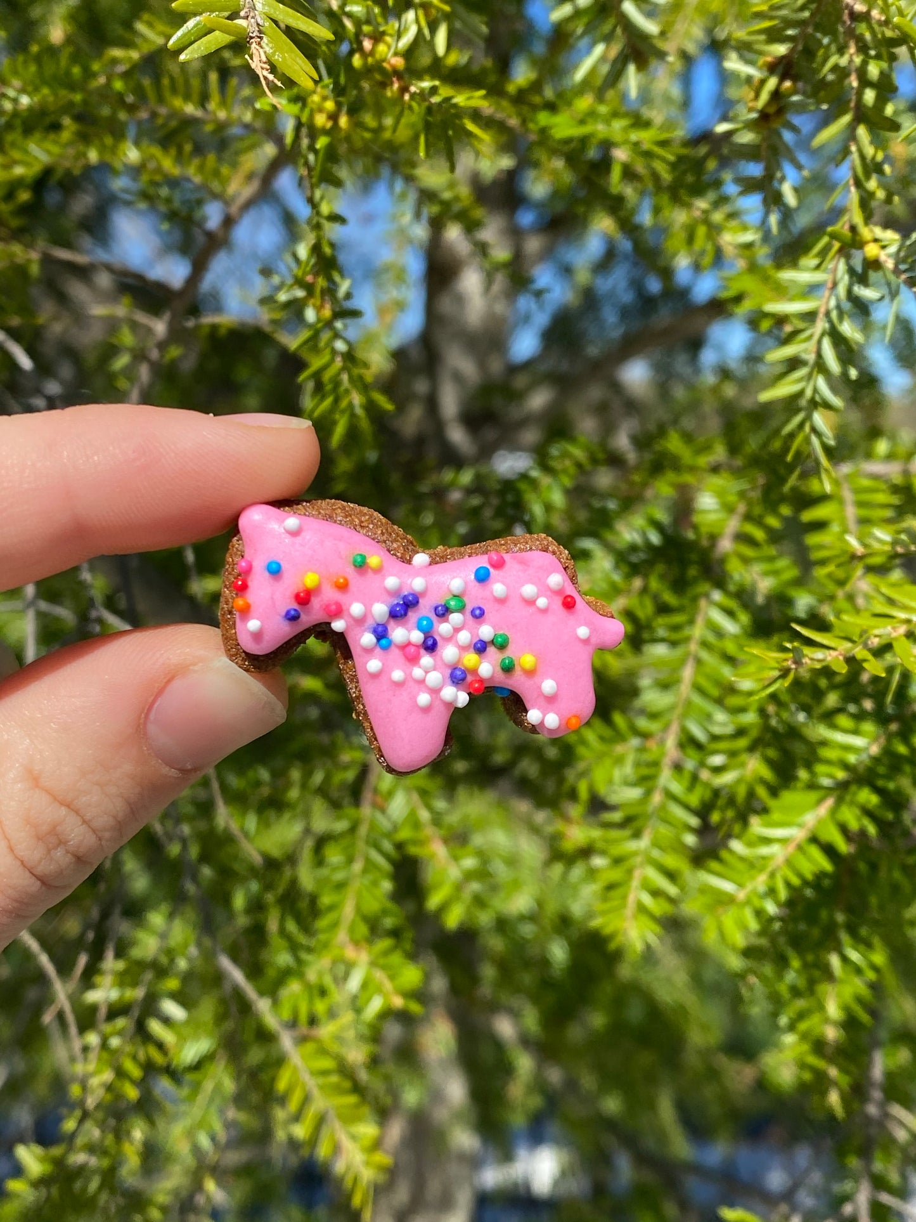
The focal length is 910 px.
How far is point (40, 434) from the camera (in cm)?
9.7
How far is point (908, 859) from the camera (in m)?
0.097
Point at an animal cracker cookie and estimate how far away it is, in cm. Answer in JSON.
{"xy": [414, 622], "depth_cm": 9.4}
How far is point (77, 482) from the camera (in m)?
0.097
